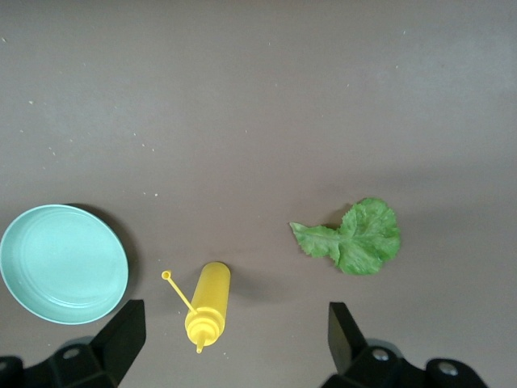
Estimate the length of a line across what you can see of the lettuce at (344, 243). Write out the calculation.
Actual size ≈ 14.0 cm
Edges: (310, 255), (397, 227)
Apparent size = √((397 − 310)² + (255 − 227)²) = 91 px
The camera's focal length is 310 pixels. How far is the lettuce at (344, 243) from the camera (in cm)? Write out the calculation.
Distance from the camera = focal length × actual size ÷ apparent size = 310 × 14.0 ÷ 91 = 47.7 cm
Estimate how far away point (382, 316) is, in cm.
51.6
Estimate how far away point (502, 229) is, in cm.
48.4
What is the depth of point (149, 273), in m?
0.508
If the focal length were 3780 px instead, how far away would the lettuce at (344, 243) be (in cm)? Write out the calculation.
Distance from the camera = focal length × actual size ÷ apparent size = 3780 × 14.0 ÷ 91 = 581.5 cm
